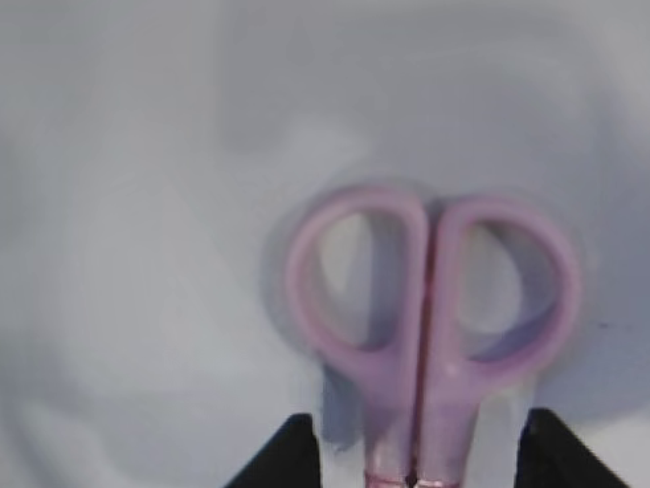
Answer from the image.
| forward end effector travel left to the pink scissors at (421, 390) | 0.5 centimeters |
